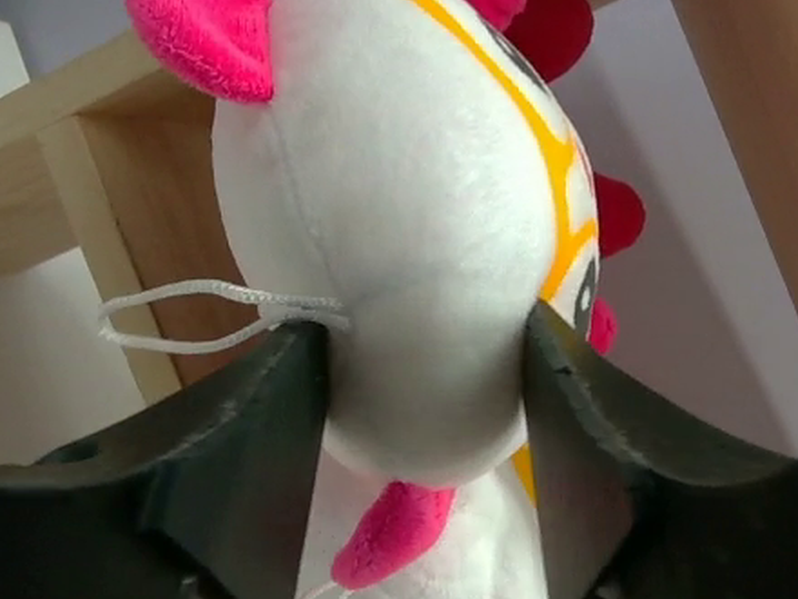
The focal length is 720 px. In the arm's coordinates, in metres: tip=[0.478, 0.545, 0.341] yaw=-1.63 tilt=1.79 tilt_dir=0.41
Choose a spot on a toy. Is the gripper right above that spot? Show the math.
Toy: at (399, 240)
Going straight down, the gripper lands at: (424, 315)
Error right in the image: about -0.022 m
Error up in the image: about -0.016 m (measured in the arm's xy plane; from this camera angle, the point appears above the landing spot)
Image right, in the arm's axes = (cos(yaw), sin(yaw)) = (cos(-1.63), sin(-1.63)) = (-0.059, -0.998)
Image up, in the arm's axes = (-sin(yaw), cos(yaw)) = (0.998, -0.059)
Move = error right * image right + error up * image up = -0.022 * (-0.059, -0.998) + (-0.016) * (0.998, -0.059) = (-0.015, 0.023) m
Target = tip + move = (0.478, 0.545) + (-0.015, 0.023) = (0.463, 0.568) m
Length of the move = sqrt((-0.015)^2 + 0.023^2) = 0.027 m
Lined up (within 0.02 m)? 0.027 >= 0.02, so no
